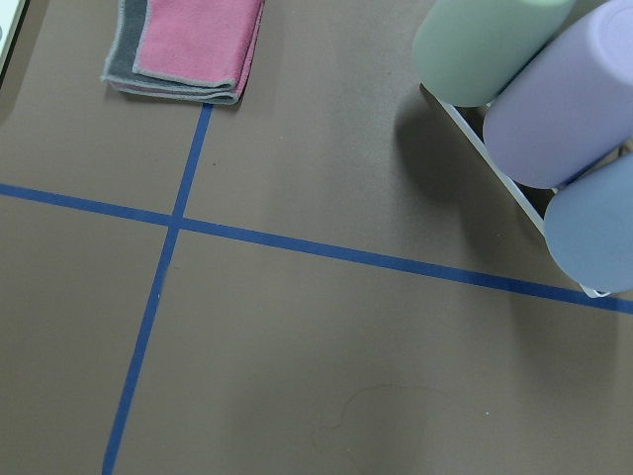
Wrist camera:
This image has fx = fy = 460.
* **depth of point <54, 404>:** 14.9 inches
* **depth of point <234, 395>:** 14.3 inches
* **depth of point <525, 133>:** 10.9 inches
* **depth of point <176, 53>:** 16.3 inches
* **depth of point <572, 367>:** 13.4 inches
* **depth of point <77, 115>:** 16.9 inches
